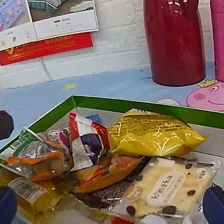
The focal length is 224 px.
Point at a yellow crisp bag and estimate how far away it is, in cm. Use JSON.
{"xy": [155, 136], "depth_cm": 20.8}
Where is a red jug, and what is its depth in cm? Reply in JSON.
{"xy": [173, 20], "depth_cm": 41.0}
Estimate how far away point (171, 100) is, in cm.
42.5
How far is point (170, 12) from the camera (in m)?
0.404
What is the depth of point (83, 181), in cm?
21.1
